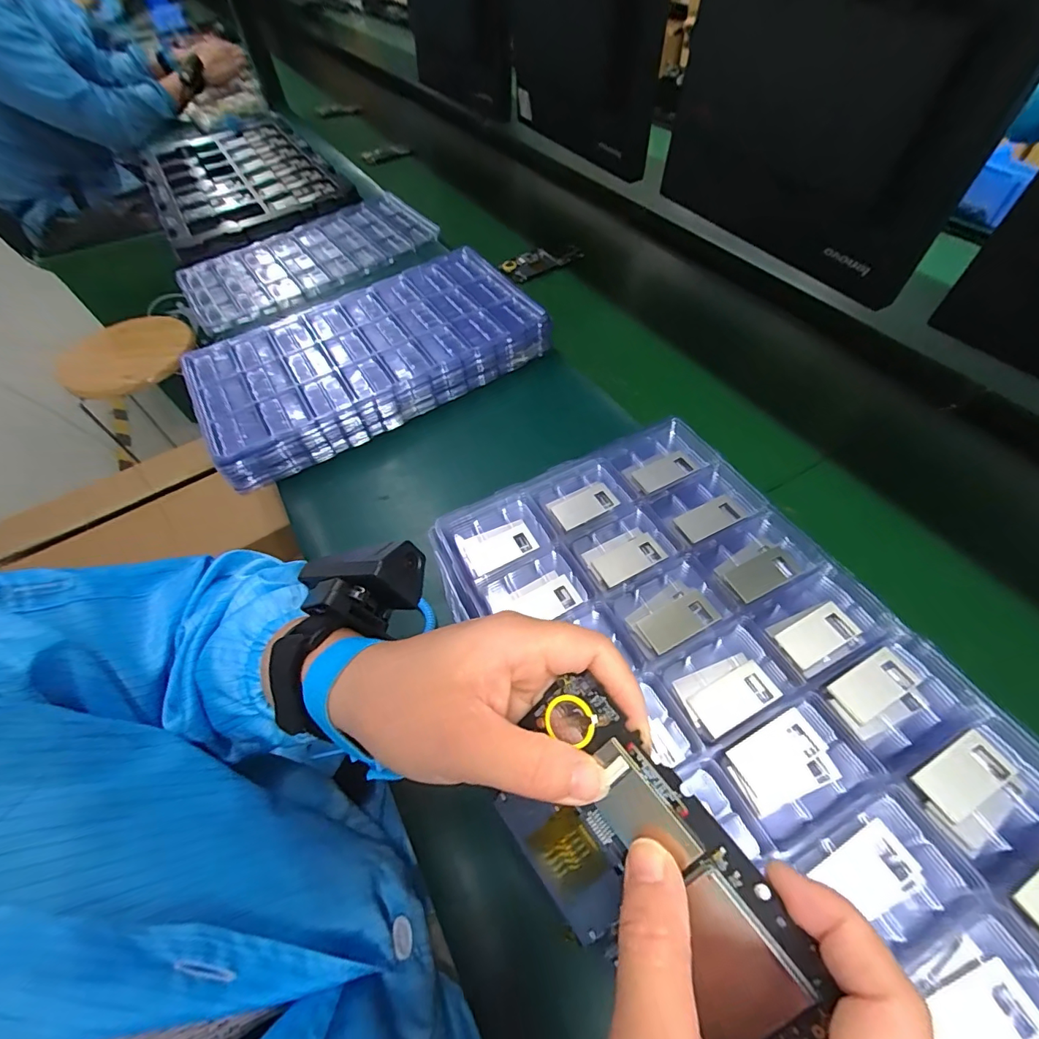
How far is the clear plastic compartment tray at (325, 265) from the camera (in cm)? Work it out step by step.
Endpoints: (190, 310), (430, 220)
Actual span ≈ 40.0 cm
Span in pixels = √((430 - 190)² + (310 - 220)²) = 256 px
Focal length ≈ 470 px
Distance from the camera = focal length · actual span / span in pixels = 470 · 40.0 / 256 = 73.4 cm
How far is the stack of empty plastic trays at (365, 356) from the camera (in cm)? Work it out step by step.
Endpoints: (201, 433), (536, 302)
Actual span ≈ 42.5 cm
Span in pixels = √((536 - 201)² + (433 - 302)²) = 360 px
Distance from the camera = focal length · actual span / span in pixels = 470 · 42.5 / 360 = 55.5 cm
